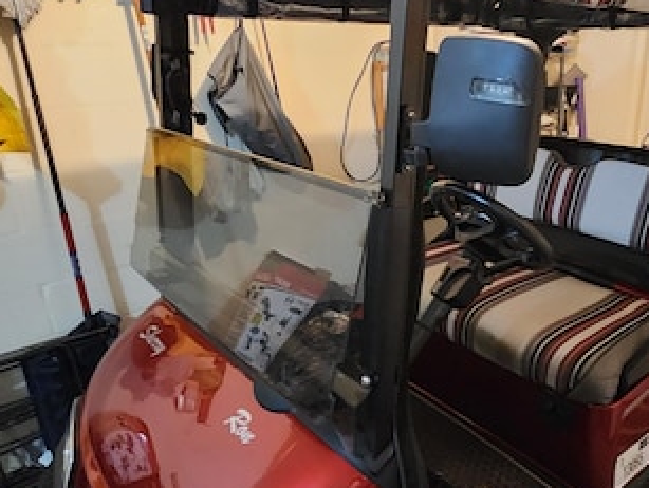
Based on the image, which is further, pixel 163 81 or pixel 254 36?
pixel 254 36

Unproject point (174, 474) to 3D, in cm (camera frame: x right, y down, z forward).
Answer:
(-27, 43, 109)

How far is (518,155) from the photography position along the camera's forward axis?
75 cm

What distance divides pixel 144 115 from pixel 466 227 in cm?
176

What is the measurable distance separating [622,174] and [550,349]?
0.75 metres

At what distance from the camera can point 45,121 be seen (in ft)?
7.53

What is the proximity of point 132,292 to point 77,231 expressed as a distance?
1.12 feet

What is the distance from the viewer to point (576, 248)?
200 centimetres

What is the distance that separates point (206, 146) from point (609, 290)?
1.40 metres

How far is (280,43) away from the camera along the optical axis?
2875 mm

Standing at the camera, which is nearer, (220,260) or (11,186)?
(220,260)

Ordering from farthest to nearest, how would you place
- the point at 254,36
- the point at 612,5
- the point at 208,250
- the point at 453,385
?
the point at 254,36 > the point at 453,385 > the point at 208,250 > the point at 612,5

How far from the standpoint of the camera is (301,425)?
1087mm

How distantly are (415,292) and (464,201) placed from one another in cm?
24

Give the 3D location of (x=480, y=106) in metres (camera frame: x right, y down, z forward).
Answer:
(0.22, -0.19, 0.77)

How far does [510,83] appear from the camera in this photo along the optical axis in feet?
2.43

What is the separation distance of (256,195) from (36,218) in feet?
4.35

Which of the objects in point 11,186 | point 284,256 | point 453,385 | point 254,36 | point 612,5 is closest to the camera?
point 612,5

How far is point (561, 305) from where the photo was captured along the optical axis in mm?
1742

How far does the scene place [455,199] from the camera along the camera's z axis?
3.63 feet

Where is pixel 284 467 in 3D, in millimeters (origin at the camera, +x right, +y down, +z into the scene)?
(-63, 400, 1003)

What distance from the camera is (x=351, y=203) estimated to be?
1001 mm

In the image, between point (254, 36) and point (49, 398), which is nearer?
point (49, 398)
